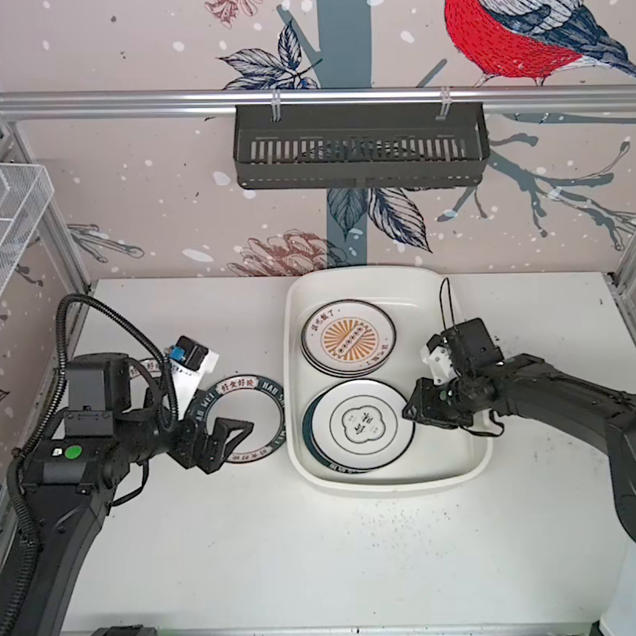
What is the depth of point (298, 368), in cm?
107.4
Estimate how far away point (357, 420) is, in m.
0.99
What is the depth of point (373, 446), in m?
0.96
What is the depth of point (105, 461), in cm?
54.4
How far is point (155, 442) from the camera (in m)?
0.65
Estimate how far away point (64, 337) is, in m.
0.59
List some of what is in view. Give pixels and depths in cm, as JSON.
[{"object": "large orange sunburst plate", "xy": [342, 339], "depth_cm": 110.5}]
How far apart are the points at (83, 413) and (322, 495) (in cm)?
46.0
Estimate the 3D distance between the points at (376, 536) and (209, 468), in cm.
33.6
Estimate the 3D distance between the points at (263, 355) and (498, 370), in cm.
50.9
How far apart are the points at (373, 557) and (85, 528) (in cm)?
49.4
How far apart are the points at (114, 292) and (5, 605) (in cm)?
89.2
